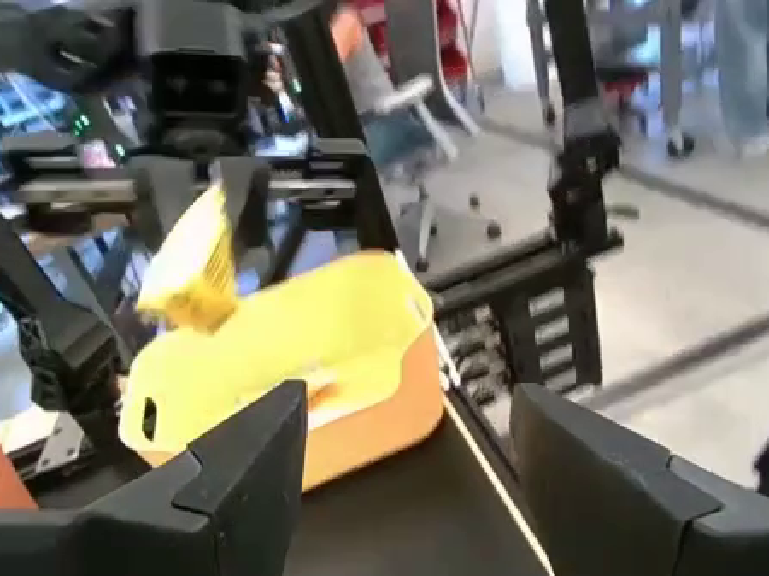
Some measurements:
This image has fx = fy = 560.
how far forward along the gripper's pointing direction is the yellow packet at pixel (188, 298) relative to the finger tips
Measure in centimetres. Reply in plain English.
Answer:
The gripper's remaining advance to be level with the yellow packet at pixel (188, 298) is 11.8 cm.
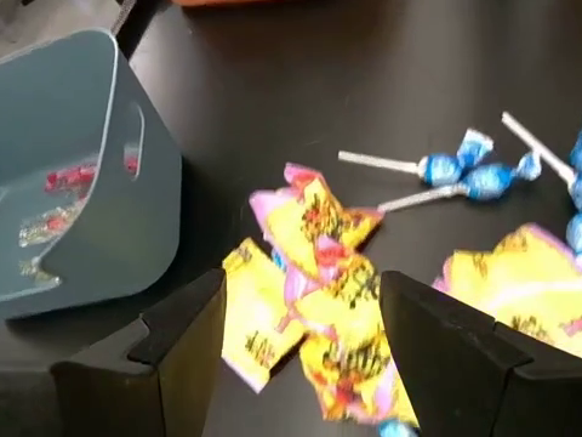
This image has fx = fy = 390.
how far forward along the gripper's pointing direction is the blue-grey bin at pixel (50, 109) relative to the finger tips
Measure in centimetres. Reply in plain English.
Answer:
The gripper's remaining advance to be level with the blue-grey bin at pixel (50, 109) is 26.4 cm.
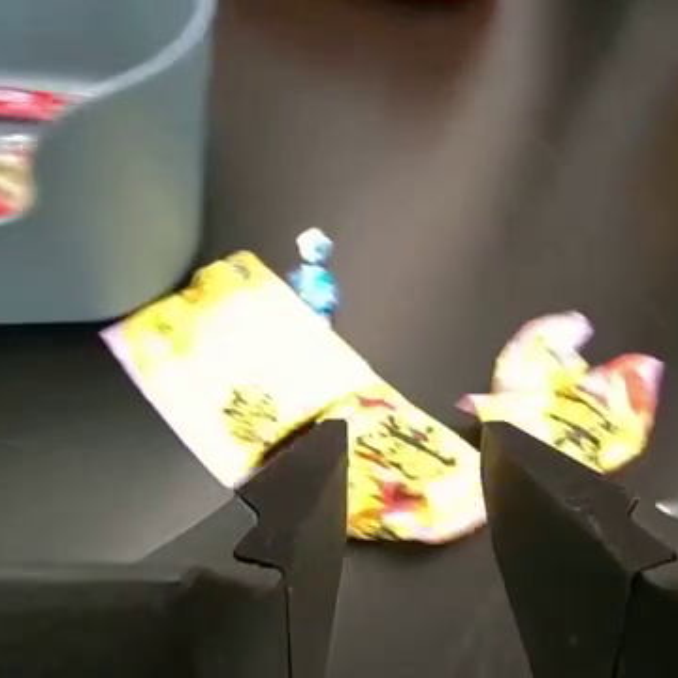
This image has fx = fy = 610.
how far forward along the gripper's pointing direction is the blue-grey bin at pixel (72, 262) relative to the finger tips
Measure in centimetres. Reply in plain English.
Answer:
The gripper's remaining advance to be level with the blue-grey bin at pixel (72, 262) is 10.9 cm.
